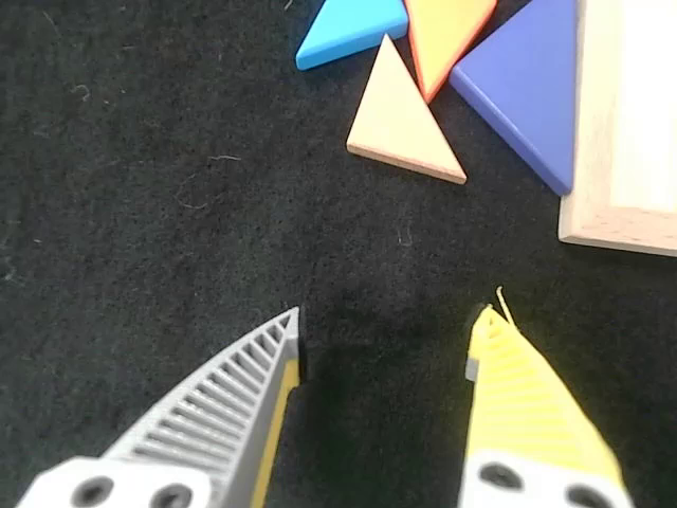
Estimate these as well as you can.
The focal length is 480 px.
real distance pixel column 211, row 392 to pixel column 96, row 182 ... 83 millimetres.
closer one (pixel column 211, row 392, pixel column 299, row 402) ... Pixel column 211, row 392.
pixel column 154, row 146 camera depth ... 145 millimetres.
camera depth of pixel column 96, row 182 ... 144 millimetres.
